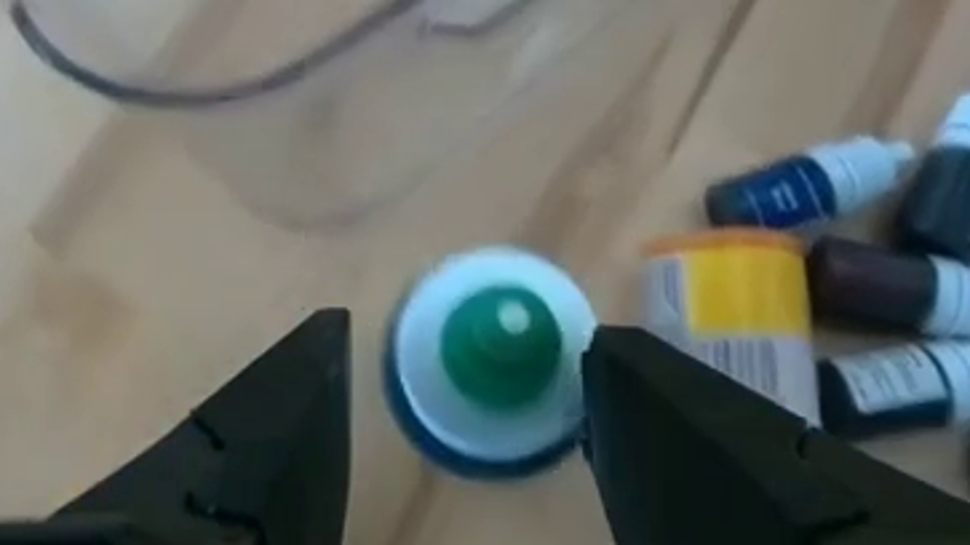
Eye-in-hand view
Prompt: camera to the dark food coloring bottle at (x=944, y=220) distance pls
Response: 19.1 centimetres

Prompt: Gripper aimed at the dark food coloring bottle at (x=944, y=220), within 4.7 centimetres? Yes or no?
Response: No

